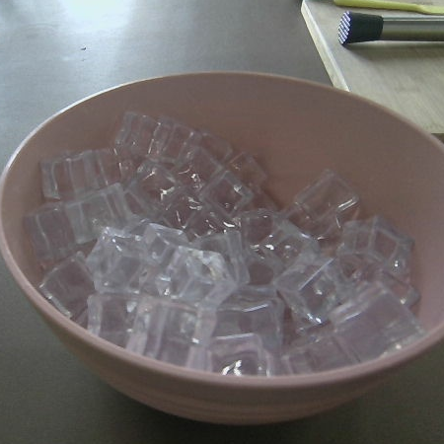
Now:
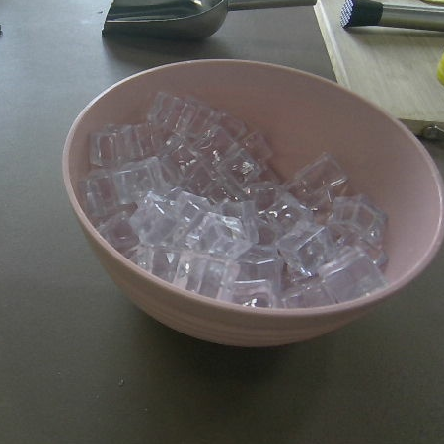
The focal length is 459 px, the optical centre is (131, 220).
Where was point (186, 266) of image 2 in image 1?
[146, 319]
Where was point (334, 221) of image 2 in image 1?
[346, 251]
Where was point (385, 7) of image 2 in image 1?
[386, 20]
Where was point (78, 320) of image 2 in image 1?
[35, 390]
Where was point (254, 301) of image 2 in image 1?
[238, 365]
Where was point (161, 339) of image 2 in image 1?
[138, 413]
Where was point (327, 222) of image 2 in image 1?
[337, 253]
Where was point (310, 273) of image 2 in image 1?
[319, 320]
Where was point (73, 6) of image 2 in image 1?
[56, 45]
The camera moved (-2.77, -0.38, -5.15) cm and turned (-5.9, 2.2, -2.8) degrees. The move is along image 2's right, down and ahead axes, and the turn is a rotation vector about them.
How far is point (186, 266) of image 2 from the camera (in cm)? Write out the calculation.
In image 1: (146, 319)
Lens distortion: small
Corrected for the turn = (146, 319) rotated by (5.9, -2.2, 2.8) degrees = (125, 271)
Parallax in x = 125 − 186 = -61 px
Pixels from centre = 125 − 131 = -6 px
Depth = (focal length × move right − pixels from centre × move ahead) / parallax = (459 × (-2.77) − (-6) × (-5.15)) / (-61) = (-1271.43 − 30.9) / (-61) = -1302.33 / (-61) = 21.3 cm
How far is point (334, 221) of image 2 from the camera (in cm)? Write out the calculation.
In image 1: (346, 251)
Lens distortion: small
Corrected for the turn = (346, 251) rotated by (5.9, -2.2, 2.8) degrees = (324, 213)
Parallax in x = 324 − 334 = -10 px
Pixels from centre = 324 − 131 = 193 px
Depth = (focal length × move right − pixels from centre × move ahead) / parallax = (459 × (-2.77) − 193 × (-5.15)) / (-10) = (-1271.43 − (-993.95)) / (-10) = -277.48 / (-10) = 27.7 cm
